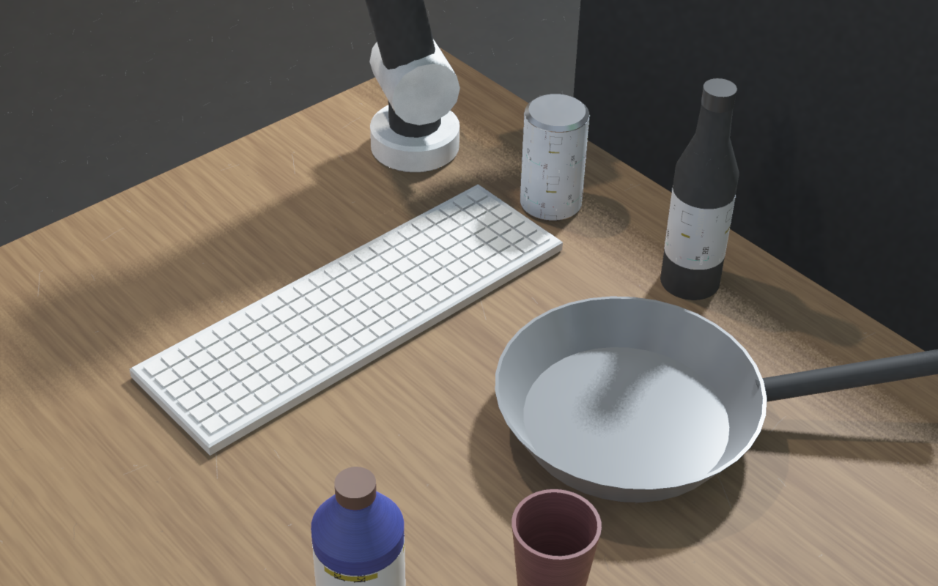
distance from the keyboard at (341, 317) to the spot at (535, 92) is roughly 1.5 m
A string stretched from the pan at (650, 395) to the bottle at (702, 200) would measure 0.2 m.
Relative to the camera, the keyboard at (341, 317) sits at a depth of 1.4 m.
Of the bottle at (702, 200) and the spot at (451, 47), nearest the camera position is the bottle at (702, 200).
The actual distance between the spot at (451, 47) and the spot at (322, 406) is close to 1.7 m.
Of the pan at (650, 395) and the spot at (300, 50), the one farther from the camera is the spot at (300, 50).
